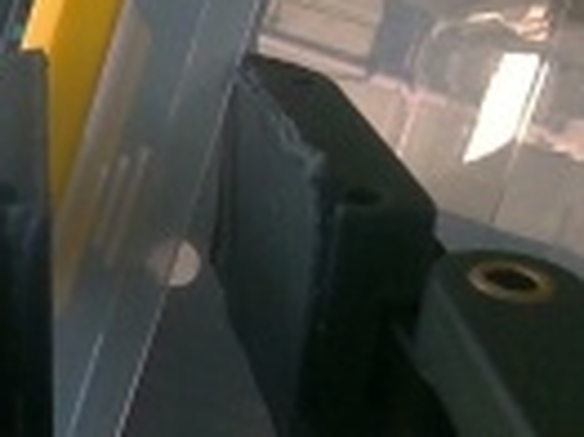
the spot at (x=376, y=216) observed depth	8.8 centimetres
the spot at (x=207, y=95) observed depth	10.7 centimetres
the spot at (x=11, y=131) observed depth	9.3 centimetres
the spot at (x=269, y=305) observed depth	10.0 centimetres
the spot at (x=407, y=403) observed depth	8.8 centimetres
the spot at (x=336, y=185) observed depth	8.9 centimetres
